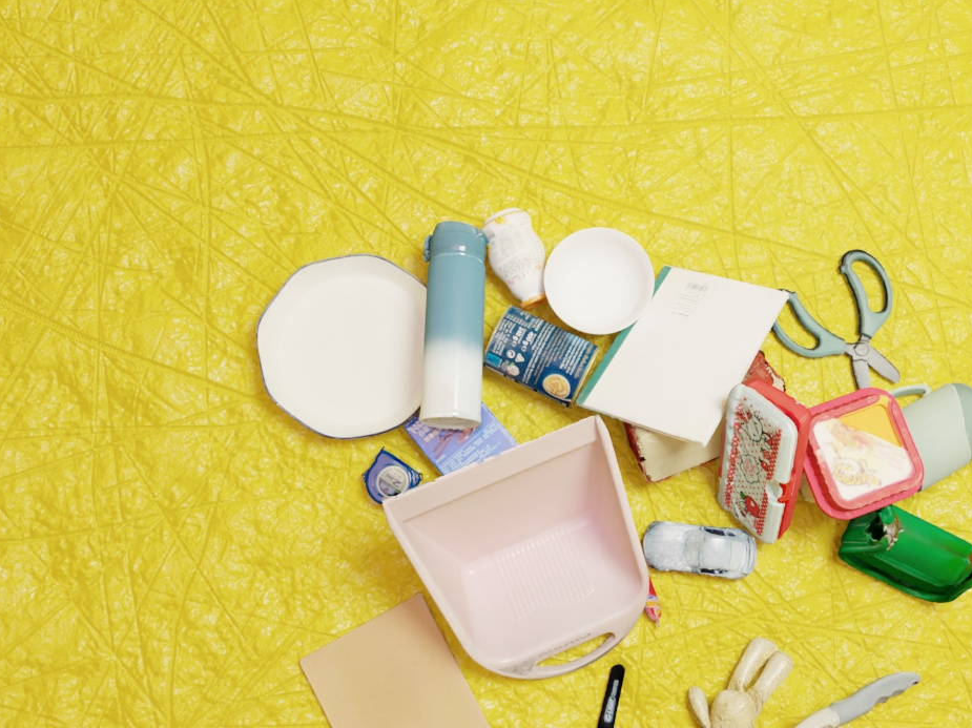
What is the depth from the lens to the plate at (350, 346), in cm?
106.1
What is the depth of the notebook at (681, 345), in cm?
101.3
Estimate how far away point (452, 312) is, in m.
0.983
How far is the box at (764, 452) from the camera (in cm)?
96.9
